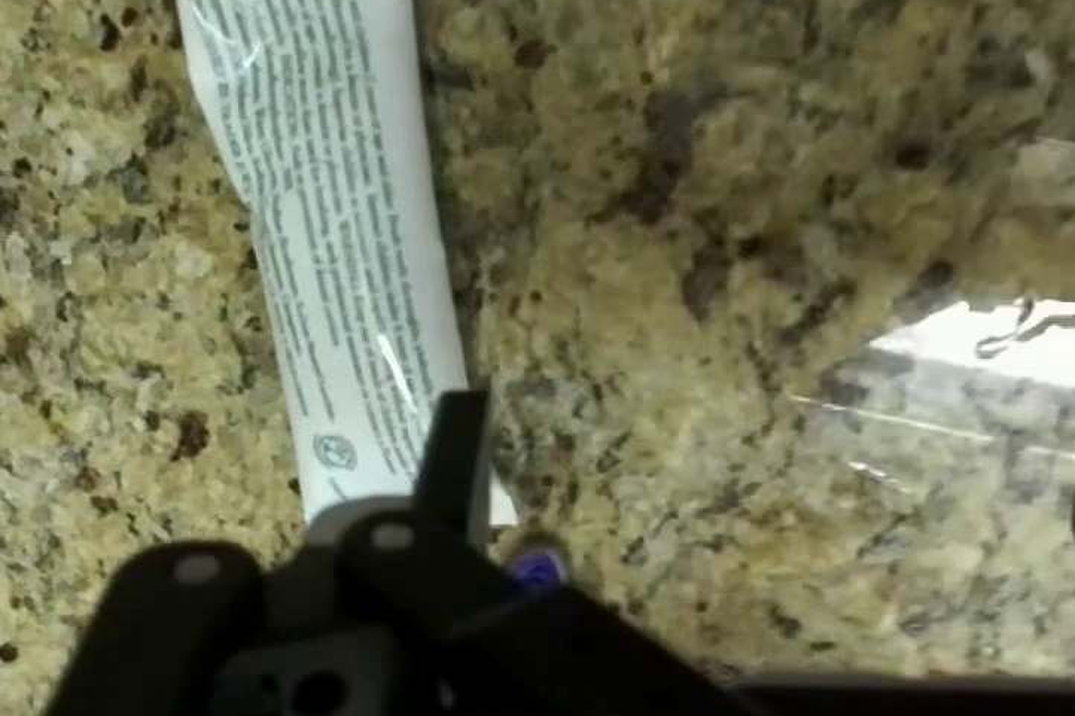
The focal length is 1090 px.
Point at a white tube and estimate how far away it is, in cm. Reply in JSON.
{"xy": [326, 157], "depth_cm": 21.9}
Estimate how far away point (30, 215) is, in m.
0.27
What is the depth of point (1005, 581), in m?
0.23
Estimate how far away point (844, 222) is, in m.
0.22
